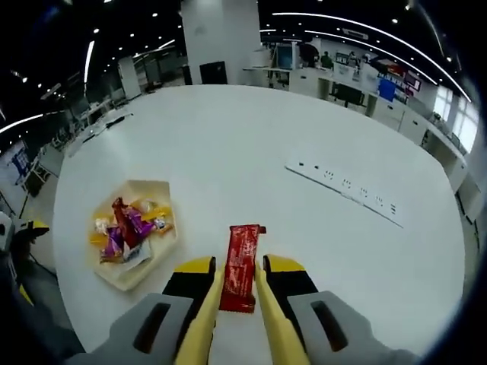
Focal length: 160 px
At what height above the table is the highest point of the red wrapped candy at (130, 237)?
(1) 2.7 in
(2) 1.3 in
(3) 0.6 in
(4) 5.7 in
2
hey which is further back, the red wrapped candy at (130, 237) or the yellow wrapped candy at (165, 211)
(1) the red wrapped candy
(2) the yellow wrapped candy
2
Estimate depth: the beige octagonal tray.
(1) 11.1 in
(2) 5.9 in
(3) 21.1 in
1
